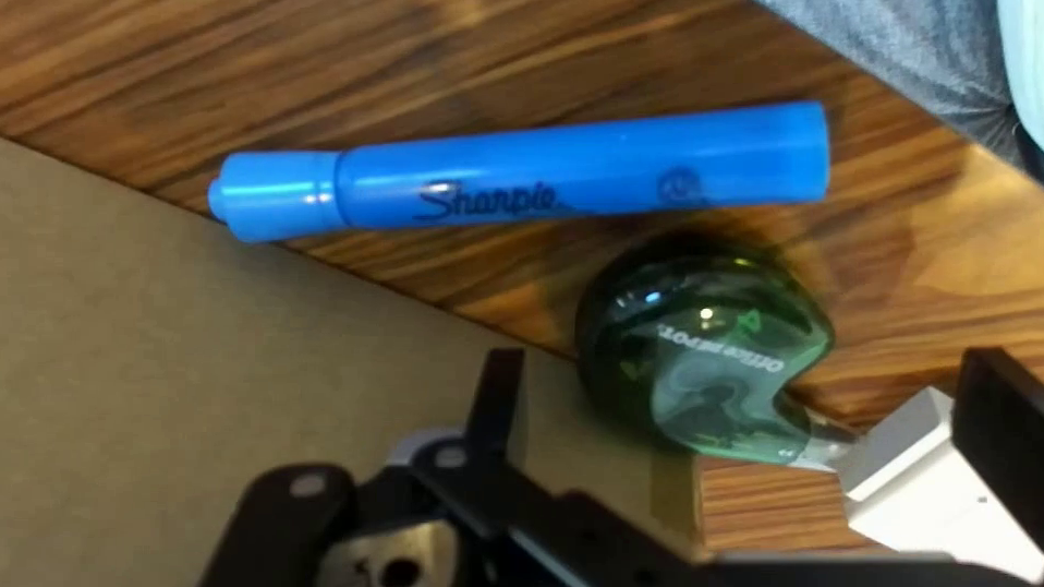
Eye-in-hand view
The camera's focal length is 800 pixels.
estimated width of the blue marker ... 0.7in
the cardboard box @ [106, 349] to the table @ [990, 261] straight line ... 6.9in
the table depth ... 6.7in
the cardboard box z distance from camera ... 5.6in
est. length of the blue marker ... 4.7in
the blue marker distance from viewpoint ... 5.8in
